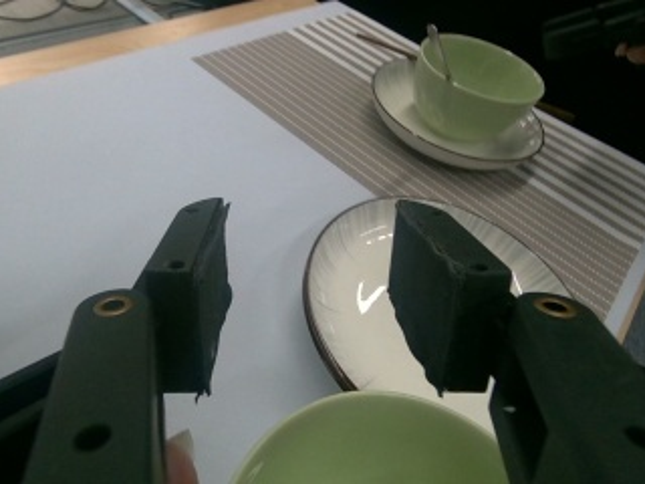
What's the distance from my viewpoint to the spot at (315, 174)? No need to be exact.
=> 38 centimetres.
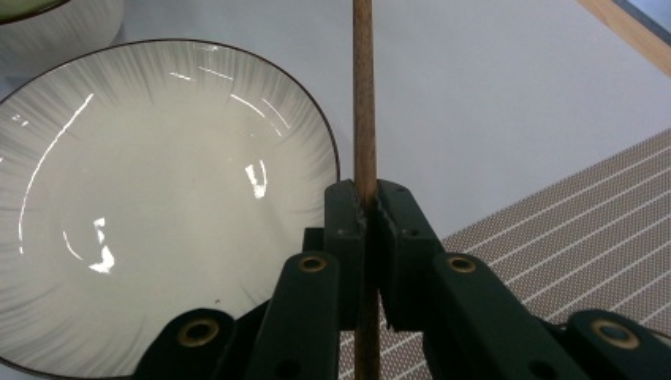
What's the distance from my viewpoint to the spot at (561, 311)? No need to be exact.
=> 19 centimetres.
